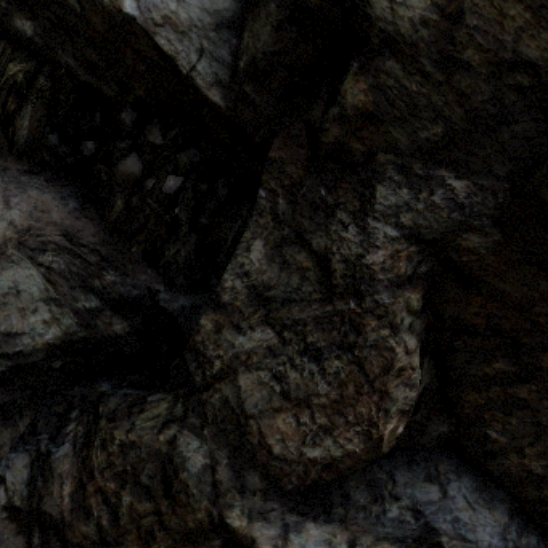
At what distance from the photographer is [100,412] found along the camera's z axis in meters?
3.03

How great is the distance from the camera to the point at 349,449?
2484 mm

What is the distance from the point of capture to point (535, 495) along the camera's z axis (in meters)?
3.08

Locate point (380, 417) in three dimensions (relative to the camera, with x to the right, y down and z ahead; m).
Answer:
(0.47, 0.63, 2.45)

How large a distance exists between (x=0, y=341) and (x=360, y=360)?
2066 millimetres

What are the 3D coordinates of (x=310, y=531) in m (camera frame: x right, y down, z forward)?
(0.15, 1.12, 2.42)

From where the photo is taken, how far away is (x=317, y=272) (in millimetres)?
2689

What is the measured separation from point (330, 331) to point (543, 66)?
1.51 metres

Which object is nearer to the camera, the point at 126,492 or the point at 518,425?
the point at 126,492

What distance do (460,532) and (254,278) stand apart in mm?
1600

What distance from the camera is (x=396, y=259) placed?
2.49 metres

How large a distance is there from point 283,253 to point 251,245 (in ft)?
0.66

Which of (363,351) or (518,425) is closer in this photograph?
(363,351)

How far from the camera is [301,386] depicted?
260 centimetres

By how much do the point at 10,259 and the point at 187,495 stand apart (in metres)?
1.78

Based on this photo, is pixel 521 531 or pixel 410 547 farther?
pixel 521 531

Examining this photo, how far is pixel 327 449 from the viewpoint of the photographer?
8.26ft

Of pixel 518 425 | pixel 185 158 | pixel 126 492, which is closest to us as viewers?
pixel 126 492

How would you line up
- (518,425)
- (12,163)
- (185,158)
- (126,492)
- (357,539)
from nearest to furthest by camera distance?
(357,539)
(126,492)
(518,425)
(185,158)
(12,163)

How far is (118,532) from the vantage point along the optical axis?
2.65 metres

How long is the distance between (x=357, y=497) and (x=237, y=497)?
646 millimetres

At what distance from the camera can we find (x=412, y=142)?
8.09ft

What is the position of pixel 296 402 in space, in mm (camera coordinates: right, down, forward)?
(96, 607, 2579)
